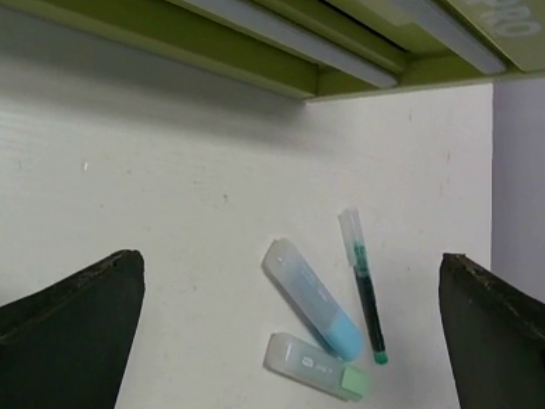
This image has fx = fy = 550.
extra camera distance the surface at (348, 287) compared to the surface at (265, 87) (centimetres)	8.6
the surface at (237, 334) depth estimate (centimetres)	32.2
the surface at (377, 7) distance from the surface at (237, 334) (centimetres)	19.4
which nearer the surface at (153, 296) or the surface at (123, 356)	surface at (123, 356)
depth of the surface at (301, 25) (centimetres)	24.1
